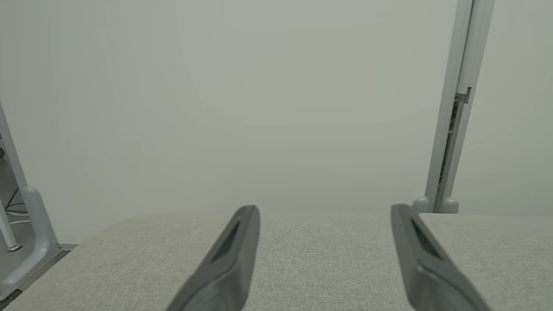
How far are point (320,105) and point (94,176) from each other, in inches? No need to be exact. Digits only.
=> 22
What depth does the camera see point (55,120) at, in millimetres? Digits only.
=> 805
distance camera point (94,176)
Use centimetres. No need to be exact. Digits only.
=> 84
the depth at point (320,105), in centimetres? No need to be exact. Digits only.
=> 71
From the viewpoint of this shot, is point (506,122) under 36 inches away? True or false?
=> True
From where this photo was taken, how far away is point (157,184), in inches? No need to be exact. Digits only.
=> 33
